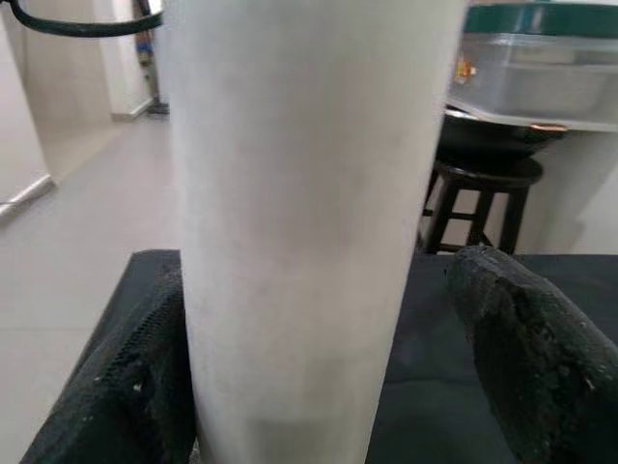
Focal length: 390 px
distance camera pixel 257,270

2.1 in.

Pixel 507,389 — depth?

2.8 in.

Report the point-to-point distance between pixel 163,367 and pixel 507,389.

2.4 in.

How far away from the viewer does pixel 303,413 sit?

2.4 in.

